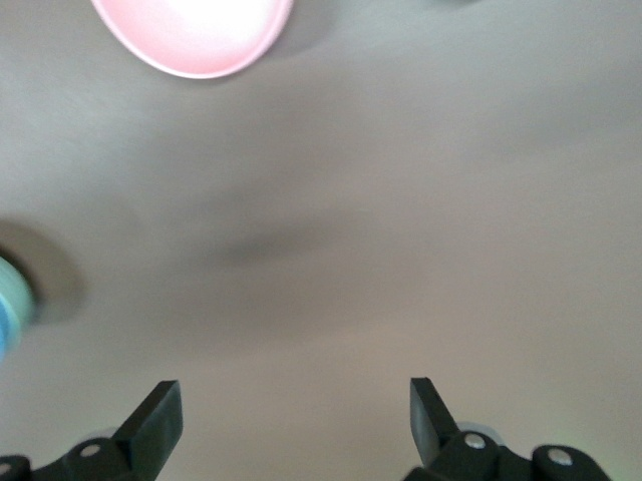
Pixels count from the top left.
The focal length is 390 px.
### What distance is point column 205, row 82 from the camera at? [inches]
Approximately 12.6 inches

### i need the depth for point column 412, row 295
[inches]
Approximately 15.9 inches

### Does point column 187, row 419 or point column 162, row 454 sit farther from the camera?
Point column 187, row 419

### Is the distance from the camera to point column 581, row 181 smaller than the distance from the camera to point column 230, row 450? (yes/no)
Yes

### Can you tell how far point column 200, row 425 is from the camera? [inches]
Approximately 21.1 inches

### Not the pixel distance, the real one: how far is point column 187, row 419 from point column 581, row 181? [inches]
Approximately 21.4 inches

